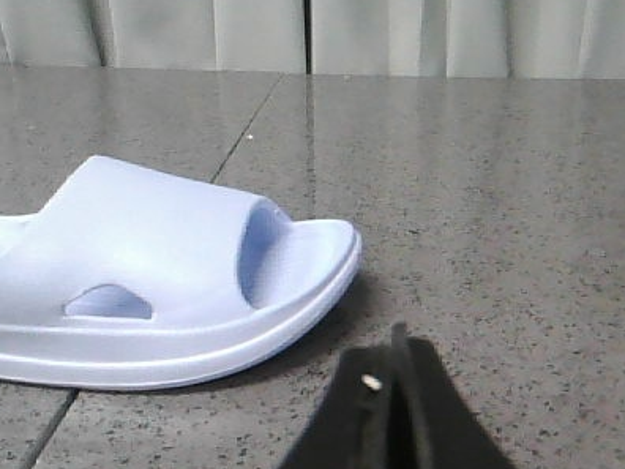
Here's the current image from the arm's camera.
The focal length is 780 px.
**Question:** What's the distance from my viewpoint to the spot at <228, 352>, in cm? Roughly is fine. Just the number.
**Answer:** 29

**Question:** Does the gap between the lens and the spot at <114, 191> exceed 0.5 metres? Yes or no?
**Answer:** no

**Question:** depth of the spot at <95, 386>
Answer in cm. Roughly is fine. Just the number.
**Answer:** 29

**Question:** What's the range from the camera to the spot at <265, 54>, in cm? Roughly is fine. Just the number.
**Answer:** 75

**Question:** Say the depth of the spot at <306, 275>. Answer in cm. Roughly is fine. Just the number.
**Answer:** 32

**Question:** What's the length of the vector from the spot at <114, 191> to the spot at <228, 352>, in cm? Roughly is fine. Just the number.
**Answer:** 9

